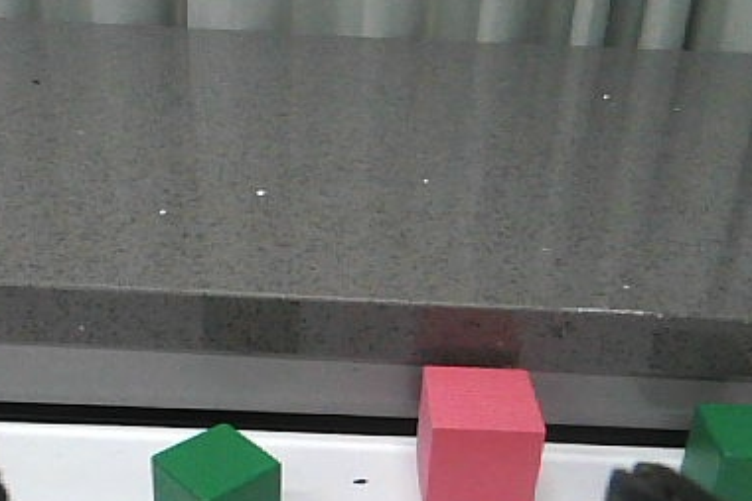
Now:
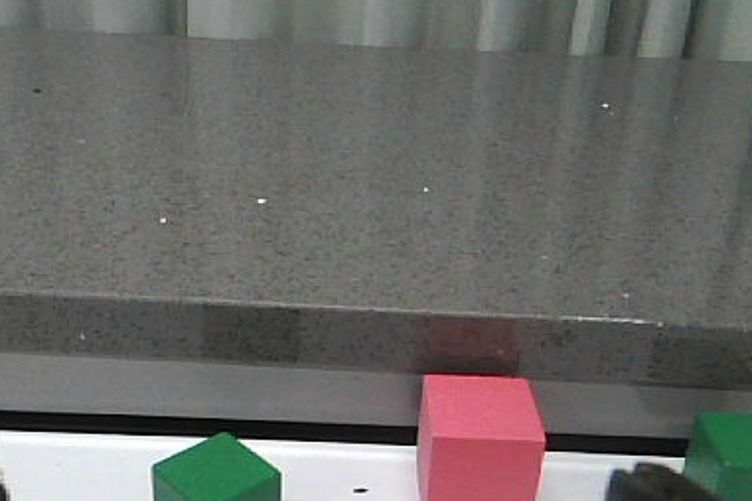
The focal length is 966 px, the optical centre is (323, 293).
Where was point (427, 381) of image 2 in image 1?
[427, 372]
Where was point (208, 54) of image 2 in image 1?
[207, 45]
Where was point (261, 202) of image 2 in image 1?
[260, 193]
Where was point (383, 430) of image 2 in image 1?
[384, 422]
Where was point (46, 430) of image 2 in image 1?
[46, 422]
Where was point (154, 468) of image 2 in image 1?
[154, 459]
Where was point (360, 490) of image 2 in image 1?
[360, 481]
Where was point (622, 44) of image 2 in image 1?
[623, 35]
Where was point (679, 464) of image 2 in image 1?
[679, 458]
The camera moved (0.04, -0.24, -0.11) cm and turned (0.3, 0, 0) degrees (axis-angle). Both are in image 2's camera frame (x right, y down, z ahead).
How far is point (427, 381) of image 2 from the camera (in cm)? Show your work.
In image 1: (427, 372)
Lens distortion: small
Without the rotation = (427, 372) rotated by (-0.3, 0, 0) degrees = (427, 377)
Parallax in y = 377 − 381 = -4 px, too small to triangulate
Depth ≈ 54.4 cm
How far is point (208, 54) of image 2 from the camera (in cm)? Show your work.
In image 1: (207, 45)
Lens distortion: small
Without the rotation = (207, 45) rotated by (-0.3, 0, 0) degrees = (207, 50)
Parallax in y = 50 − 54 = -4 px, too small to triangulate
Depth ≈ 102.1 cm
